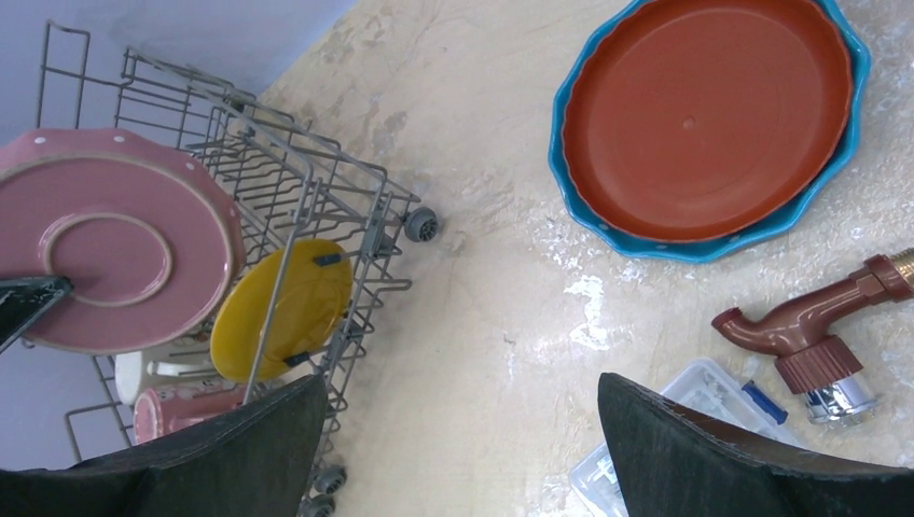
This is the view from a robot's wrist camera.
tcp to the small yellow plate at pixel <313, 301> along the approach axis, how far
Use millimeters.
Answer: 202 millimeters
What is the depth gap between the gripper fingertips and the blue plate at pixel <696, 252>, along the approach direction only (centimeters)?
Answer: 14.4 centimeters
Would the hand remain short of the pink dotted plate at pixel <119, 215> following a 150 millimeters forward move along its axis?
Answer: yes
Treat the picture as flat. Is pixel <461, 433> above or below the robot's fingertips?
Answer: below
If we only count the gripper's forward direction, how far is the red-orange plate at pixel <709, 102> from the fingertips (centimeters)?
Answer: 22.0 centimeters
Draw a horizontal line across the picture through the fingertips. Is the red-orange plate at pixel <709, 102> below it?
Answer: no
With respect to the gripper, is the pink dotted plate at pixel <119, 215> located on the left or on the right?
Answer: left
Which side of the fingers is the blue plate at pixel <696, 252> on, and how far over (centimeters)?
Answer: right 15.5 centimeters
